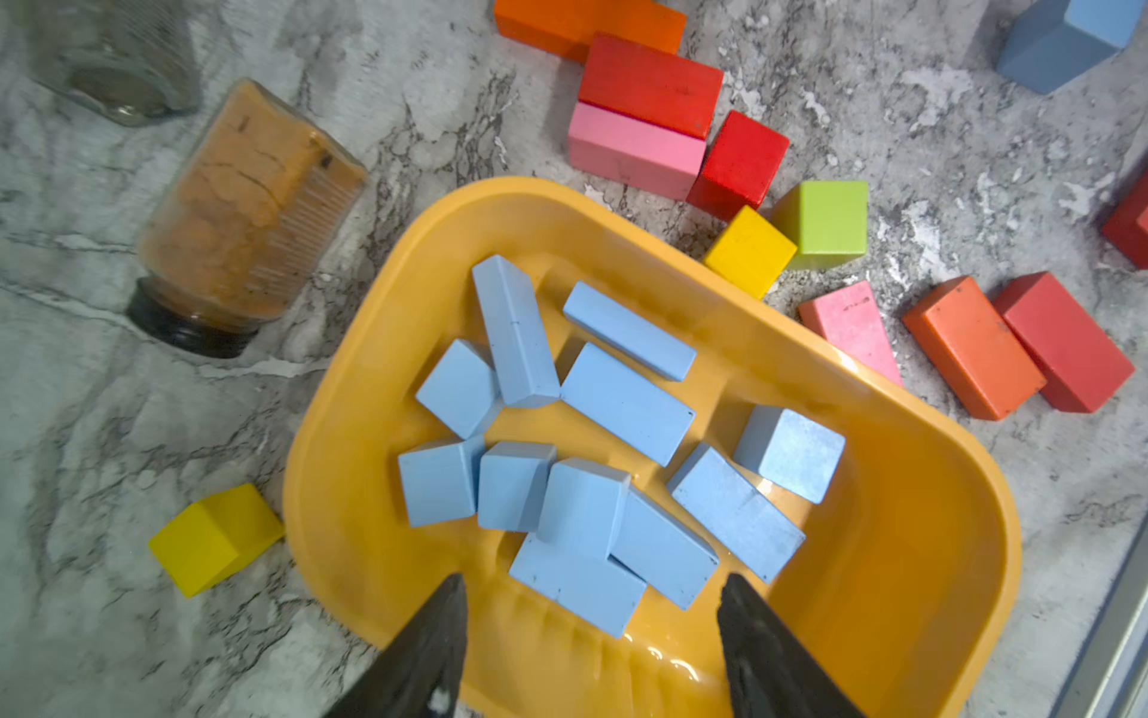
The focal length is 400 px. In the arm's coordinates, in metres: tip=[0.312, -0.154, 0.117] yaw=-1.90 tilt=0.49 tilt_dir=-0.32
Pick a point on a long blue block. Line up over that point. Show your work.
Long blue block: pixel (707, 484)
Where the gripper would land: (587, 498)
Error right in the image: about 0.054 m
Error up in the image: about 0.002 m
Image right, in the arm's axes = (cos(yaw), sin(yaw)) = (cos(-1.90), sin(-1.90)) = (-0.323, -0.946)
Image up, in the arm's axes = (-sin(yaw), cos(yaw)) = (0.946, -0.323)
Move = error right * image right + error up * image up = 0.054 * (-0.323, -0.946) + 0.002 * (0.946, -0.323) = (-0.016, -0.052) m
Goal = tip + move = (0.312, -0.154) + (-0.016, -0.052) = (0.296, -0.206) m
Distance to move = sqrt((-0.016)^2 + (-0.052)^2) = 0.054 m
Already lined up (within 0.02 m)? 0.054 >= 0.02, so no
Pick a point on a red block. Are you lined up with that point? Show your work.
Red block: pixel (1042, 318)
Where the gripper would land: (587, 498)
Error right in the image: about 0.210 m
Error up in the image: about 0.073 m
Image right, in the arm's axes = (cos(yaw), sin(yaw)) = (cos(-1.90), sin(-1.90)) = (-0.323, -0.946)
Image up, in the arm's axes = (-sin(yaw), cos(yaw)) = (0.946, -0.323)
Move = error right * image right + error up * image up = 0.210 * (-0.323, -0.946) + 0.073 * (0.946, -0.323) = (0.001, -0.222) m
Goal = tip + move = (0.312, -0.154) + (0.001, -0.222) = (0.313, -0.376) m
Distance to move = sqrt(0.001^2 + (-0.222)^2) = 0.222 m
Lined up (within 0.02 m)? 0.222 >= 0.02, so no
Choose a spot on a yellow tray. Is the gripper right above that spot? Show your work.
Yellow tray: pixel (894, 592)
Where the gripper would land: (587, 498)
Error right in the image: about 0.123 m
Error up in the image: about -0.033 m
Image right, in the arm's axes = (cos(yaw), sin(yaw)) = (cos(-1.90), sin(-1.90)) = (-0.323, -0.946)
Image up, in the arm's axes = (-sin(yaw), cos(yaw)) = (0.946, -0.323)
Move = error right * image right + error up * image up = 0.123 * (-0.323, -0.946) + (-0.033) * (0.946, -0.323) = (-0.071, -0.106) m
Goal = tip + move = (0.312, -0.154) + (-0.071, -0.106) = (0.241, -0.260) m
Distance to move = sqrt((-0.071)^2 + (-0.106)^2) = 0.128 m
Lined up (within 0.02 m)? 0.128 >= 0.02, so no
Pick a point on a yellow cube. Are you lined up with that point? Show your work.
Yellow cube: pixel (229, 527)
Where the gripper would land: (587, 498)
Error right in the image: about -0.161 m
Error up in the image: about -0.015 m
Image right, in the arm's axes = (cos(yaw), sin(yaw)) = (cos(-1.90), sin(-1.90)) = (-0.323, -0.946)
Image up, in the arm's axes = (-sin(yaw), cos(yaw)) = (0.946, -0.323)
Move = error right * image right + error up * image up = -0.161 * (-0.323, -0.946) + (-0.015) * (0.946, -0.323) = (0.038, 0.157) m
Goal = tip + move = (0.312, -0.154) + (0.038, 0.157) = (0.350, 0.003) m
Distance to move = sqrt(0.038^2 + 0.157^2) = 0.162 m
Lined up (within 0.02 m)? 0.162 >= 0.02, so no
